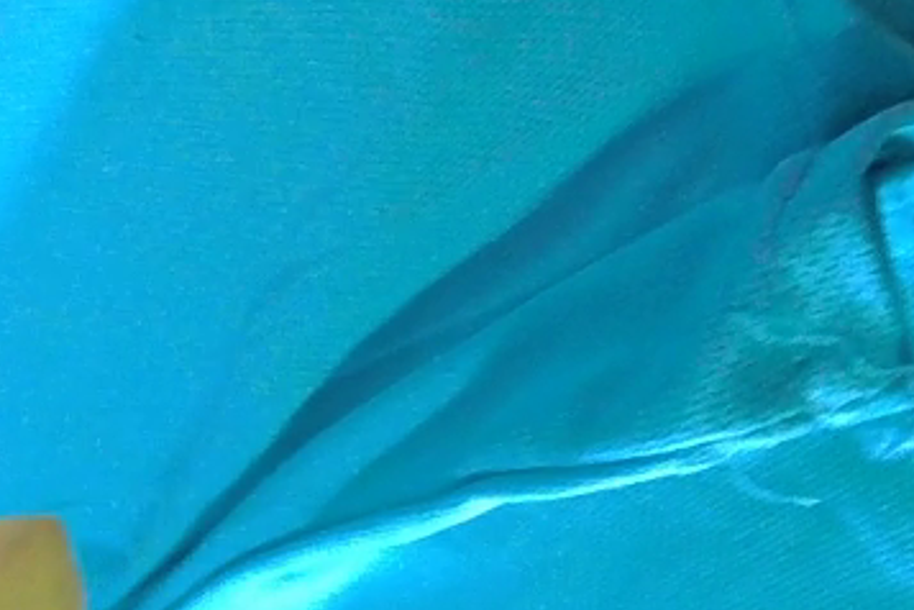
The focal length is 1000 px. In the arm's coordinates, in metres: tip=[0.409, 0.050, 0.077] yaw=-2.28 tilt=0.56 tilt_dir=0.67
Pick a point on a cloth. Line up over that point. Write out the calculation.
Cloth: pixel (510, 244)
Where the gripper would land: (722, 313)
Error right in the picture ≈ -0.035 m
Error up in the picture ≈ 0.001 m
Picture right, in the arm's axes = (cos(yaw), sin(yaw)) = (cos(-2.28), sin(-2.28)) = (-0.651, -0.759)
Picture up, in the arm's axes = (-sin(yaw), cos(yaw)) = (0.759, -0.651)
Move = error right · picture right + error up · picture up = -0.035 · (-0.651, -0.759) + 0.001 · (0.759, -0.651) = (0.024, 0.026) m
Target = tip + move = (0.409, 0.050) + (0.024, 0.026) = (0.433, 0.076) m
Length of the move = √(0.024² + 0.026²) = 0.035 m
Lined up to begin with (within 0.02 m)? 0.035 ≥ 0.02, so no
